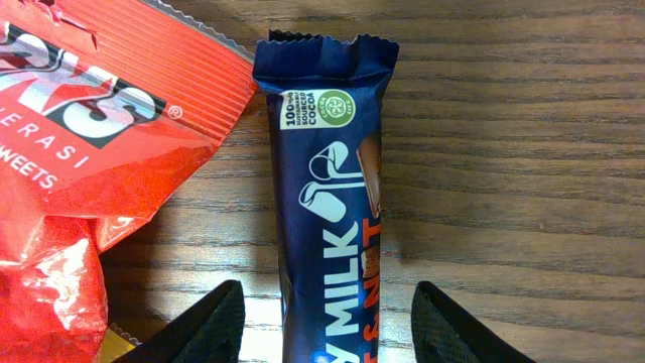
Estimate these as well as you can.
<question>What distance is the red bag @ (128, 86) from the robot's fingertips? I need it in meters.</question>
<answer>0.077 meters</answer>
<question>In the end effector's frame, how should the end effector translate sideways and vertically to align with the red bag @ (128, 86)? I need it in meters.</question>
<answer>left: 0.049 meters / up: 0.058 meters</answer>
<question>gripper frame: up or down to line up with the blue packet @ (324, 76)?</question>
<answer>up</answer>
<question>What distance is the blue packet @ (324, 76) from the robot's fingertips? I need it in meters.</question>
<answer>0.062 meters</answer>
